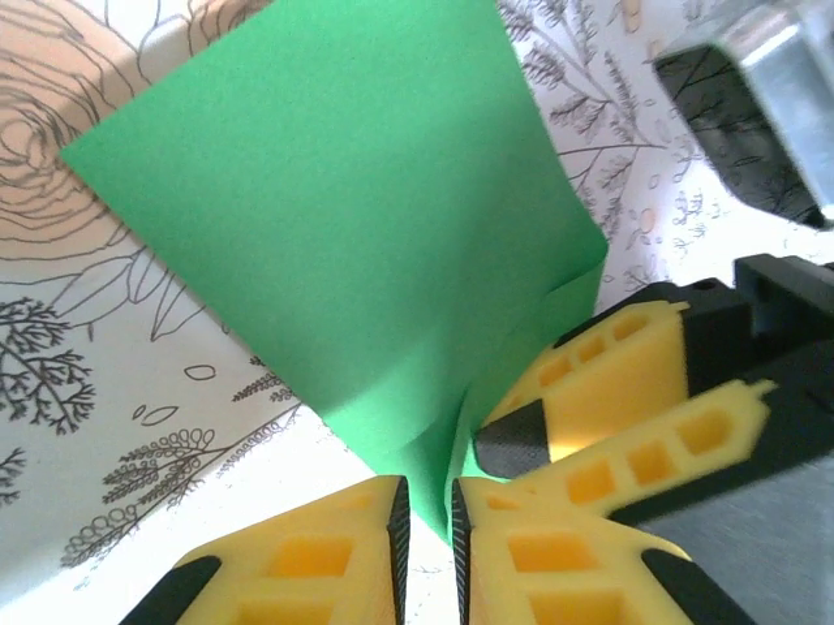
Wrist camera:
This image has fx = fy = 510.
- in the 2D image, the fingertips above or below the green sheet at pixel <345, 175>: below
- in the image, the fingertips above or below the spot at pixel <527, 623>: above
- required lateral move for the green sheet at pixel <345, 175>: left
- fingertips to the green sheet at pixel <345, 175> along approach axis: 3.9 cm
